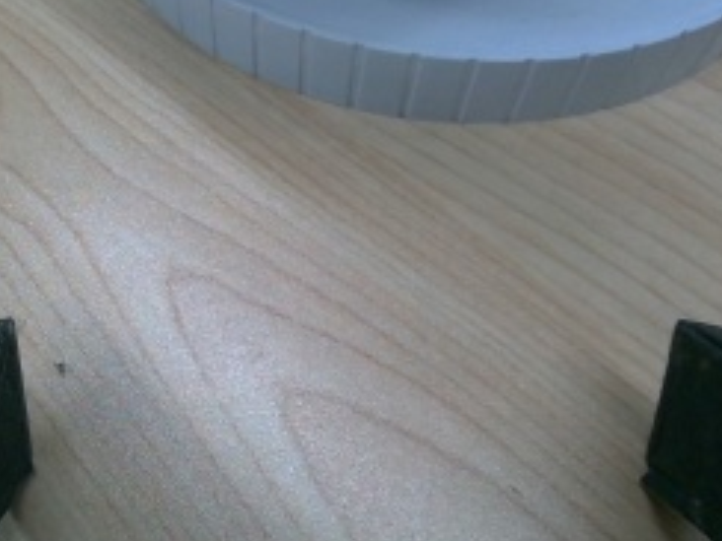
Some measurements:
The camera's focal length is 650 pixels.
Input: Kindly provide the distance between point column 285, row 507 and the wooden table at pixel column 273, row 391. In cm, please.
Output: About 1.8 cm.
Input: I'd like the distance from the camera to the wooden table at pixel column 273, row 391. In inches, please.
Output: About 3.9 in.
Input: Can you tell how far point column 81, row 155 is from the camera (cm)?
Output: About 11.7 cm.
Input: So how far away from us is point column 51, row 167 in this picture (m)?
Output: About 0.115 m.
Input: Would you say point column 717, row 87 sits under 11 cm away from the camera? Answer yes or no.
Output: No.
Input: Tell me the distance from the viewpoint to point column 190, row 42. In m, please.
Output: About 0.134 m.
